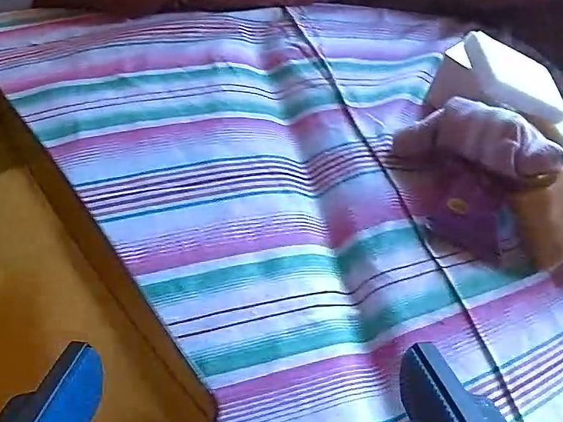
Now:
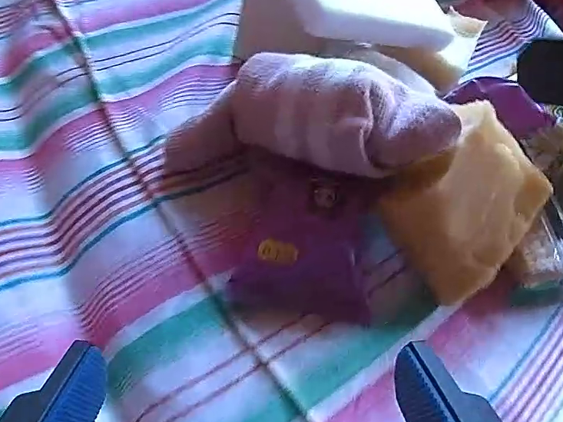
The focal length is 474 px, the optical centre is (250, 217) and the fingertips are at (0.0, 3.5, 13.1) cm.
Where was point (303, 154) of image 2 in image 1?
[478, 157]
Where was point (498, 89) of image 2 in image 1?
out of view
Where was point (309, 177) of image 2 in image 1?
[477, 172]
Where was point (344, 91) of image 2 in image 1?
[506, 125]
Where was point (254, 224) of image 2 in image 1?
[444, 192]
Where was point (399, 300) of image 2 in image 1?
[514, 262]
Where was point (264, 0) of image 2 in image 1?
[456, 68]
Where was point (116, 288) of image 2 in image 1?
[356, 209]
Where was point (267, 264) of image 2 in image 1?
[452, 212]
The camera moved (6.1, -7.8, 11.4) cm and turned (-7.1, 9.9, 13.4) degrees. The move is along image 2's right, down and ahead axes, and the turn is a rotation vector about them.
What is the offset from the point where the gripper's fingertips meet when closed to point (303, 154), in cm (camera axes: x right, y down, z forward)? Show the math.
Match in image 1: (478, 157)
Lens distortion: too large to triangulate
Estimated depth ≈ 17.6 cm
Right of the camera = (x - centre x) * depth / focal length = (303 - 250) * 17.6 / 474 = 2.0 cm
Down from the camera = (y - centre y) * depth / focal length = (154 - 217) * 17.6 / 474 = -2.3 cm
Offset = (right, down, depth) - fingertips = (2.0, -2.3, 17.6) - (0.0, 3.5, 13.1) = (2.0, -5.8, 4.5) cm
If I closed now, would that point be between the fingertips? no
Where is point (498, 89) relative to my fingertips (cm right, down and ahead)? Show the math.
Match in image 1: out of view, so can't triangulate
Estimated depth ≈ 20.1 cm
Right of the camera ≈ 12.0 cm
Down from the camera ≈ -6.2 cm
Offset = (right, down, depth) - fingertips = (12.0, -6.2, 20.1) - (0.0, 3.5, 13.1) = (12.0, -9.7, 7.0) cm
If I closed now, would that point be between the fingertips? no
